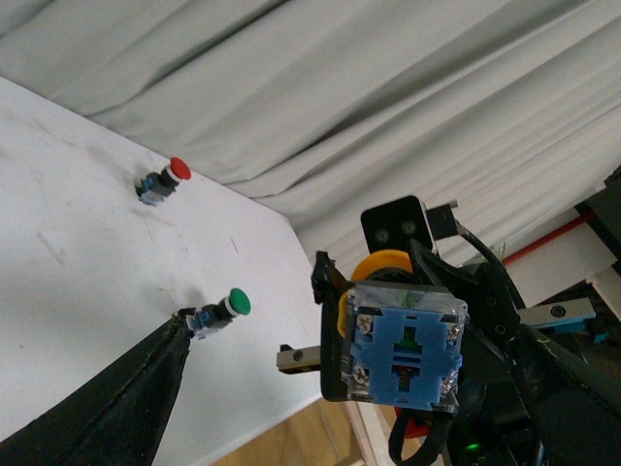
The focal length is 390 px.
### Left or right of the gripper: the green-capped switch?
Options: left | right
left

### how far do the fingers have to go forward to get to the green-capped switch
Options: 46.7 cm | 30.2 cm
30.2 cm

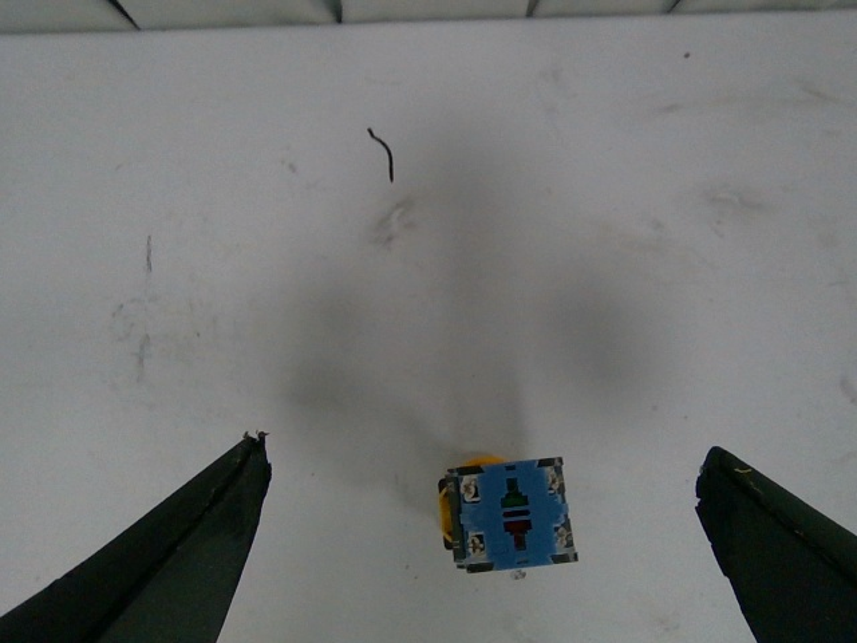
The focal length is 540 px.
### Left or right of the gripper: the yellow button at pixel (517, 515)?
Options: left | right
right

### how far do the fingers have to go forward to get to the yellow button at pixel (517, 515)
Options: 3.1 cm | 5.1 cm
3.1 cm

